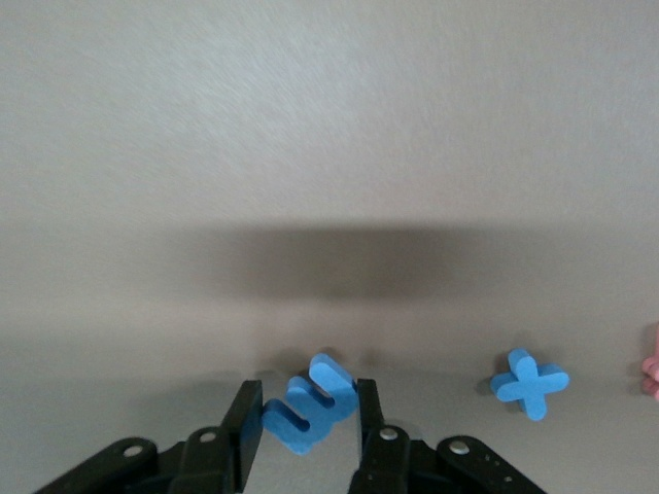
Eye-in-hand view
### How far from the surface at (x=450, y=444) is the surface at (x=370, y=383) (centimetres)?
4.9 centimetres.

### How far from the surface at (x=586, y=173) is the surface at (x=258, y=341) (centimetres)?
14.4 centimetres.

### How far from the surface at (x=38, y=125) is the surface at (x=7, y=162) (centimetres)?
1.9 centimetres.

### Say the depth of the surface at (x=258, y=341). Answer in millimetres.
163 millimetres.

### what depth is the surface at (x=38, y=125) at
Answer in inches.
5.8 inches.

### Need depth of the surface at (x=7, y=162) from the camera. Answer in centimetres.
14.9 centimetres.

